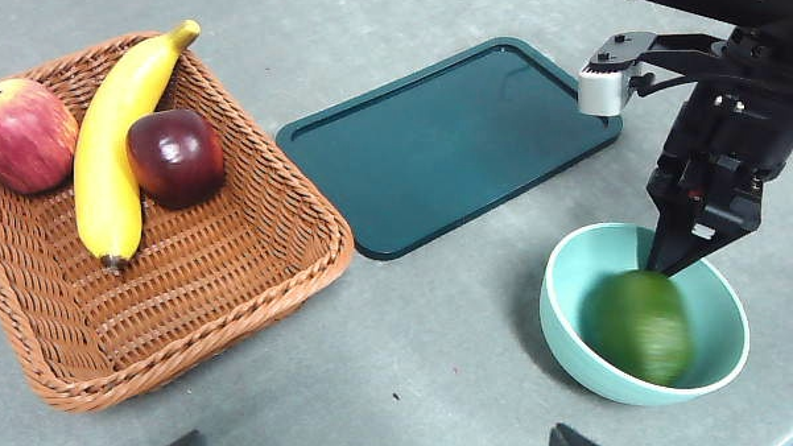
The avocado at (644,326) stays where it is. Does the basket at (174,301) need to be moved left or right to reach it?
right
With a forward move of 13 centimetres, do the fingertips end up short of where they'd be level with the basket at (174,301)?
yes
